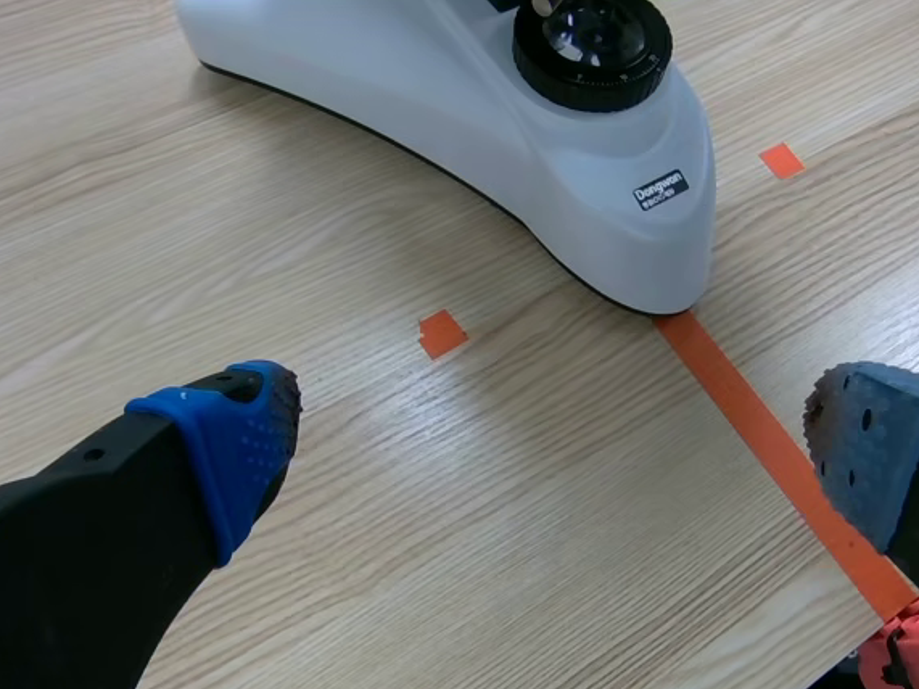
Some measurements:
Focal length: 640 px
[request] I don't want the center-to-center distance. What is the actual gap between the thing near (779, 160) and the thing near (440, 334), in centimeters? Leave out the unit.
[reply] 19.4
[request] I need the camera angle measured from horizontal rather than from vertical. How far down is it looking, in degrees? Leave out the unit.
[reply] 63
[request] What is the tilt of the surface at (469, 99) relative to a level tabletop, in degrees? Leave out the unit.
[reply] 49
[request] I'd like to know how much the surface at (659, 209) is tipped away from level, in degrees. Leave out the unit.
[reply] 21
